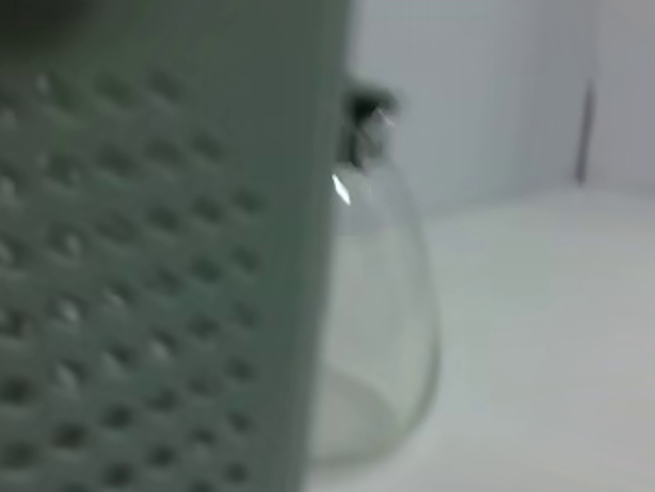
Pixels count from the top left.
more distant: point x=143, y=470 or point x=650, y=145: Point x=650, y=145.
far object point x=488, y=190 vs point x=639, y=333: Point x=488, y=190.
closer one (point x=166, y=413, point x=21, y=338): Point x=21, y=338.
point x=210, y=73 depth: 18 cm.
